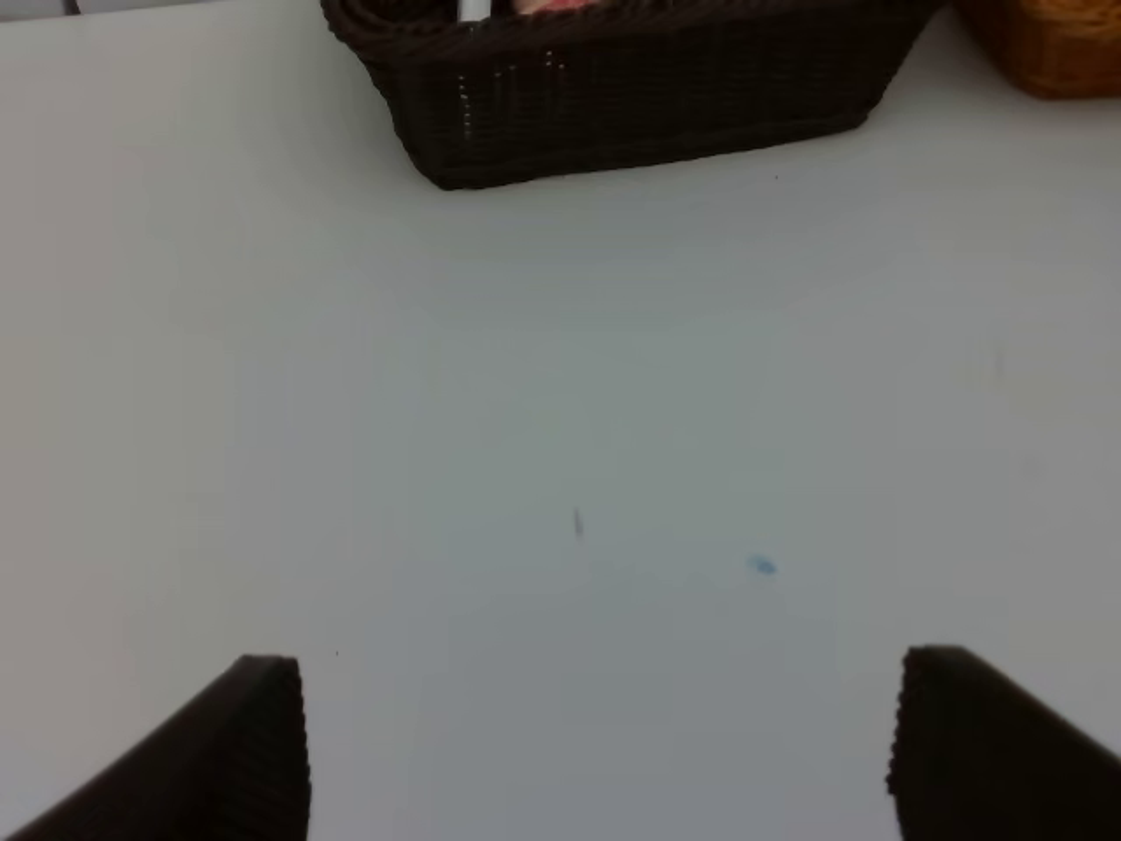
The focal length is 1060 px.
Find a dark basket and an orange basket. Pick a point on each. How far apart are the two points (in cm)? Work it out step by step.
Dark basket: pixel (633, 106), depth ~ 50.4 cm
Orange basket: pixel (1051, 44), depth ~ 53.6 cm
Gap in the image plane ~ 21.5 cm
Depth gap = 53.6 - 50.4 = 3.2 cm
Straight-line distance = sqrt(gap in the image plane**2 + depth gap**2) = sqrt(21.5**2 + 3.2**2) = 21.7 cm
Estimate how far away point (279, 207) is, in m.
0.533
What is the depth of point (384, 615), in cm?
39.7
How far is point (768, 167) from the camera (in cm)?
56.1
